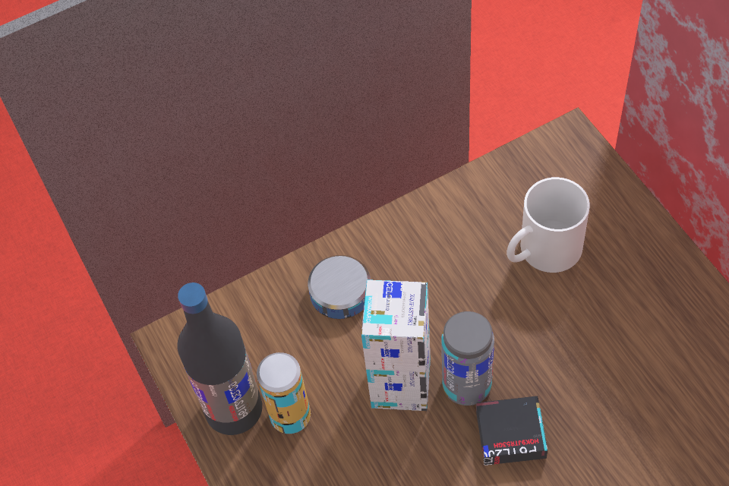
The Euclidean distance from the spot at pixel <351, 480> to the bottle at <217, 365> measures 0.25 meters.
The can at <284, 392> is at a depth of 1.47 meters.
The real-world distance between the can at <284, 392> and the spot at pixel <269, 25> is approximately 0.62 meters.
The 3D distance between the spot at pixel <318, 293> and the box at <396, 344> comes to 0.24 meters.
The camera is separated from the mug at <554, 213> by 1.70 meters.
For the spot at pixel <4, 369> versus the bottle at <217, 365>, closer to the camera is the bottle at <217, 365>.
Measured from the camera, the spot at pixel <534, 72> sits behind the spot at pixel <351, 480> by 1.52 meters.
